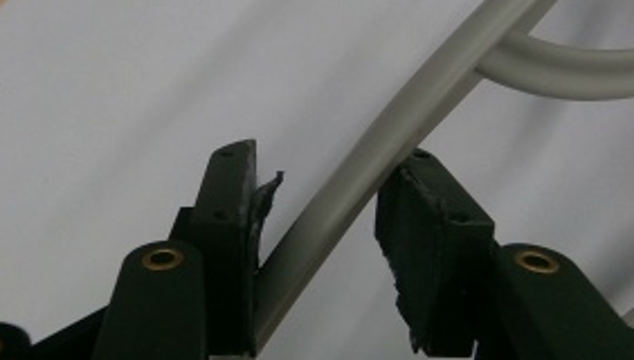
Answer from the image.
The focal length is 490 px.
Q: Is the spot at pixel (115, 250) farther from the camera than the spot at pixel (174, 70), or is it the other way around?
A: the spot at pixel (174, 70)
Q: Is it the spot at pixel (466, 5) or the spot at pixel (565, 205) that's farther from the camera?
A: the spot at pixel (466, 5)
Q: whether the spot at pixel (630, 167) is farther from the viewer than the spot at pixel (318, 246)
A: yes
